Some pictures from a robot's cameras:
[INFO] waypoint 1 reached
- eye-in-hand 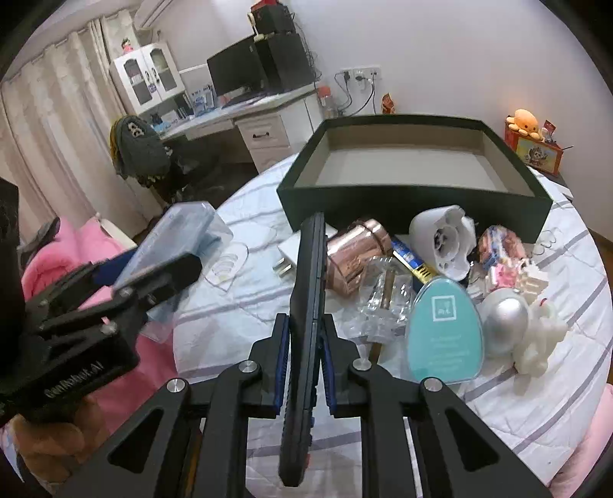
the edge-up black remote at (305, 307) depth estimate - 4.0 in
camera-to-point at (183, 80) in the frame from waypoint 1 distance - 63.1 in
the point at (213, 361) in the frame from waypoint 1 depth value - 6.9 in
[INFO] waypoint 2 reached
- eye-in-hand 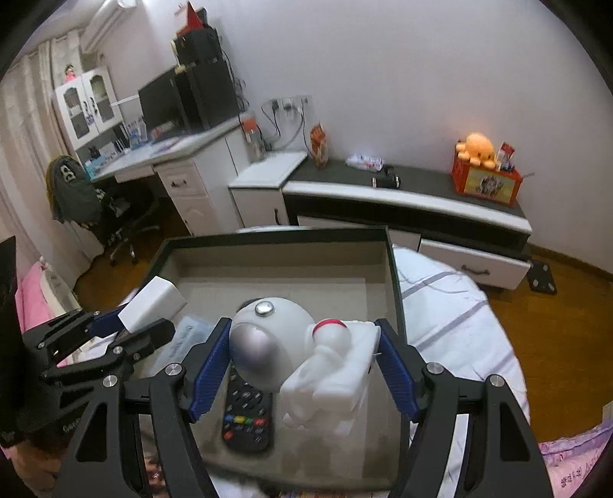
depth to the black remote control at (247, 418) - 6.4 in
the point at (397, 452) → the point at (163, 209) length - 98.4 in
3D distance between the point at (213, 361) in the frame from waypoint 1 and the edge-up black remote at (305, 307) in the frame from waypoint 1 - 4.8 in
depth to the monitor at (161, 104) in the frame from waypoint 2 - 42.3 in
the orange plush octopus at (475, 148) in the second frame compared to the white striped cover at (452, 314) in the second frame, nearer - the white striped cover
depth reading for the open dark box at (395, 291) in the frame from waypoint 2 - 7.5 in
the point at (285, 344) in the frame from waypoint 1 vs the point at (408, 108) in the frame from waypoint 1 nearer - the point at (285, 344) in the frame from waypoint 1
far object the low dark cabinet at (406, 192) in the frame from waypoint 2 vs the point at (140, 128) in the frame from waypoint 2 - the point at (140, 128) in the frame from waypoint 2
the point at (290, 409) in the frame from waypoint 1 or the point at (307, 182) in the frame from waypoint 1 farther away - the point at (307, 182) in the frame from waypoint 1
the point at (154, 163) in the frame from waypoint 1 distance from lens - 50.5 in
